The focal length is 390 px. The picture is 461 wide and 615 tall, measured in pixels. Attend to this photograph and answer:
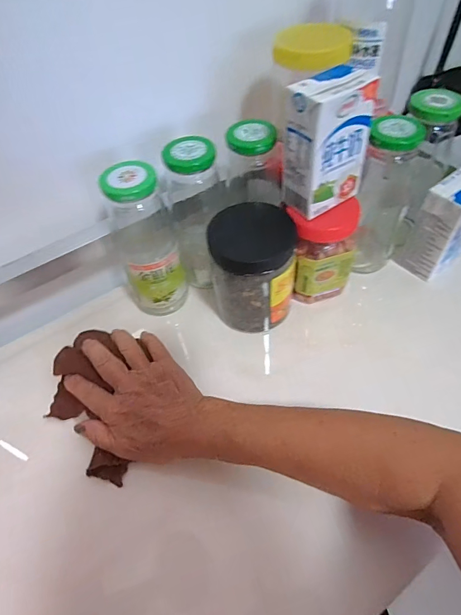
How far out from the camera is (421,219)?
0.412 meters

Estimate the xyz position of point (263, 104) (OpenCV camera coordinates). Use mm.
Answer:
(33, -202, 388)

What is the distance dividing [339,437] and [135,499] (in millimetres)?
185

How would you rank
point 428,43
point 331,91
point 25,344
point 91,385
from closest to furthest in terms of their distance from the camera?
point 331,91, point 91,385, point 25,344, point 428,43

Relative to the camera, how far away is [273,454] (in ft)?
0.933

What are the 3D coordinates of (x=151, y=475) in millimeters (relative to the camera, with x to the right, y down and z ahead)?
(-70, 148, 344)

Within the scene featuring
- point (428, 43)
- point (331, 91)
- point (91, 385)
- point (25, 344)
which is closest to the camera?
point (331, 91)

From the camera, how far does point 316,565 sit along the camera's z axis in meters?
0.301

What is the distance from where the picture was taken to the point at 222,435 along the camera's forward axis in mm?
298

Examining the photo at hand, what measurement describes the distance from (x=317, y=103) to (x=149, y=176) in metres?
0.148

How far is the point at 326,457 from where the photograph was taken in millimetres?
266

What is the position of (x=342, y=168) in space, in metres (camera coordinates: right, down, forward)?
(0.101, -0.125, 0.350)

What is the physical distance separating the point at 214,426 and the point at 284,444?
57 mm

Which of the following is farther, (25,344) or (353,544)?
(25,344)

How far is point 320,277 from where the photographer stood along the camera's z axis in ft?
1.331

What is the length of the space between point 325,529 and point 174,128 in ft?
1.338

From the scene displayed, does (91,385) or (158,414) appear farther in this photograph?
(91,385)

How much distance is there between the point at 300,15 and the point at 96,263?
34.7 cm

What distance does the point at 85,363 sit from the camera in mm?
384

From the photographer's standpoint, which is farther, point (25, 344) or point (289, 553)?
point (25, 344)

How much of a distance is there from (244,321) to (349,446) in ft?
0.603

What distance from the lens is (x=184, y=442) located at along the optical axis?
0.311 m

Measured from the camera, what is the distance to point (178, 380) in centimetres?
36.0
